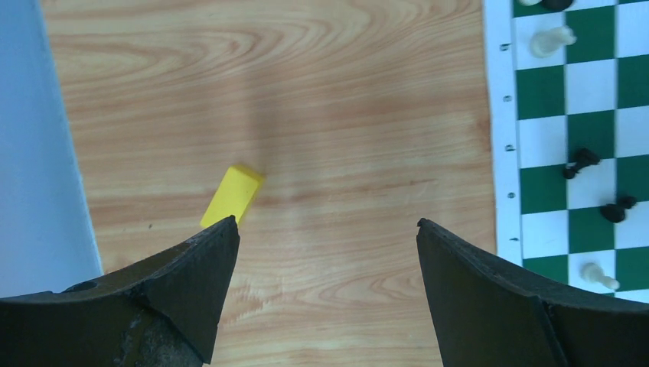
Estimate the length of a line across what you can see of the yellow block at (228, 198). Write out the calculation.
Real span ~ 2.5 cm
Opposite edges: (216, 192), (247, 209)
Span in the image = sqrt((247 - 216)**2 + (209 - 192)**2) = 35 px
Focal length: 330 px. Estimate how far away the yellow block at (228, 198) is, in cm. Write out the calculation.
Distance = focal length * real span / span in the image = 330 * 2.5 / 35 = 23.6 cm
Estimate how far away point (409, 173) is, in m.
0.257
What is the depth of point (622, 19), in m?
0.237
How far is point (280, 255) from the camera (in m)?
0.268
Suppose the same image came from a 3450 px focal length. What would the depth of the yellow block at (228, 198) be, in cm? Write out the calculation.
Distance = focal length * real span / span in the image = 3450 * 2.5 / 35 = 246.4 cm
